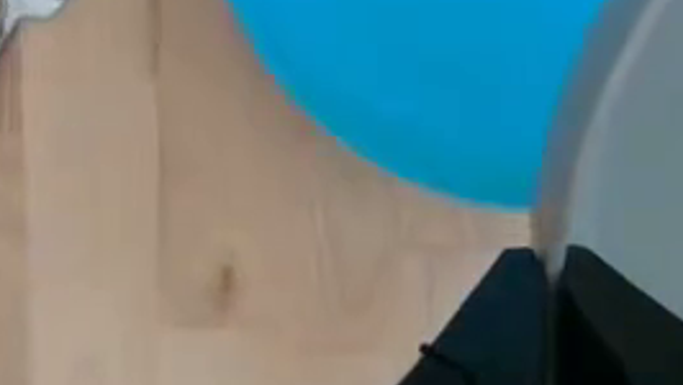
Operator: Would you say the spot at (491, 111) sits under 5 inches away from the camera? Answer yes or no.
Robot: No
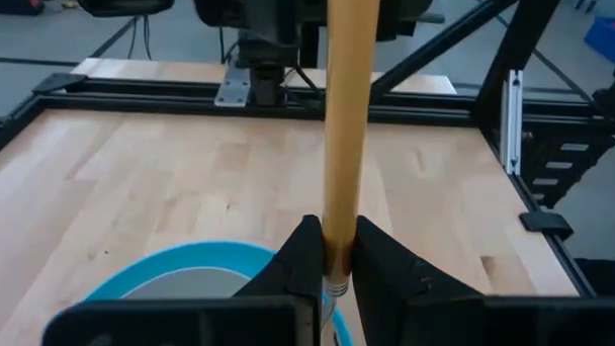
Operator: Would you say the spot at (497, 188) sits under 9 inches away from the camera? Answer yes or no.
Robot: No
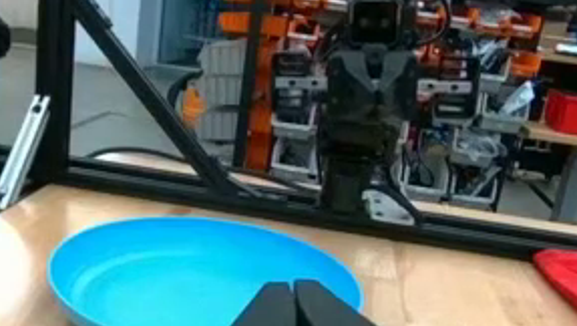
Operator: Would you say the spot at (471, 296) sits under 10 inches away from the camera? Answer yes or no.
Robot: No
